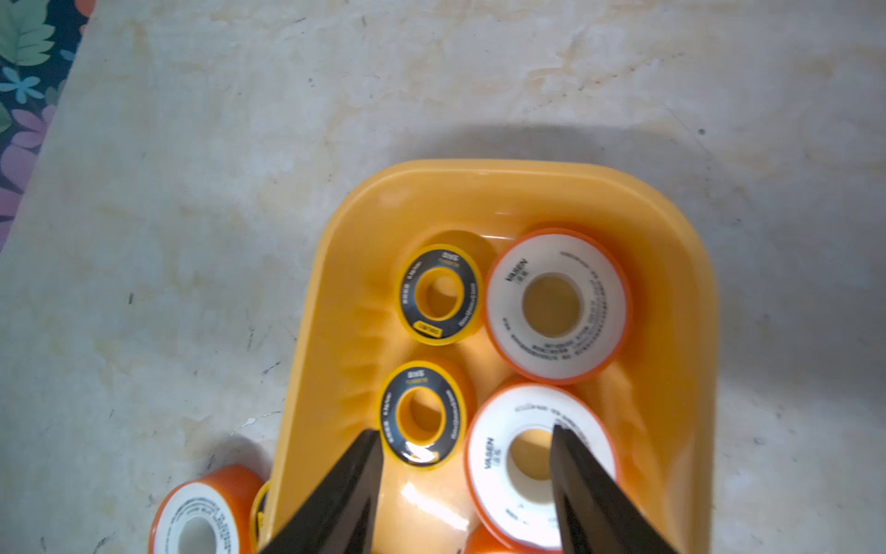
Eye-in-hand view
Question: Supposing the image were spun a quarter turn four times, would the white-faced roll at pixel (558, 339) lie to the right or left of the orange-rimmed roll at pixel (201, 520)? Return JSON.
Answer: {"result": "right"}

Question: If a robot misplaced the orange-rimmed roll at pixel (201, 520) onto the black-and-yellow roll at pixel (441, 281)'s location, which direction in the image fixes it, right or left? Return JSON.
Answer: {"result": "left"}

